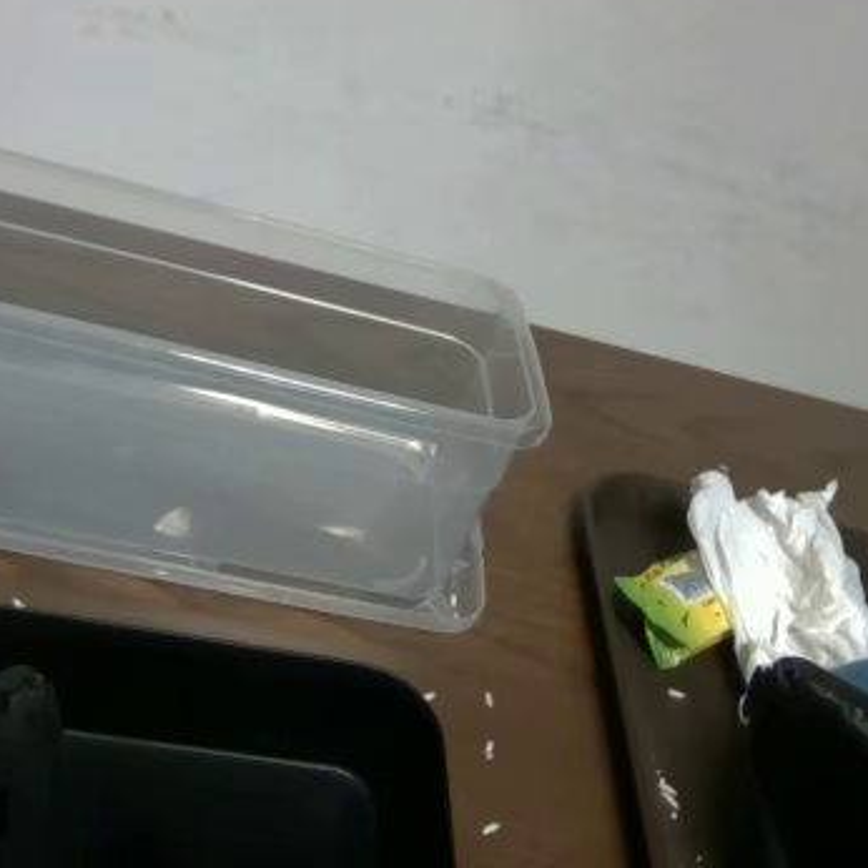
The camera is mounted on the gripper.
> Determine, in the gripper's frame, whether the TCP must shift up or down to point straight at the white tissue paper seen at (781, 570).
down
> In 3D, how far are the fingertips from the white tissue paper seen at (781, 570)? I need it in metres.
around 0.316 metres
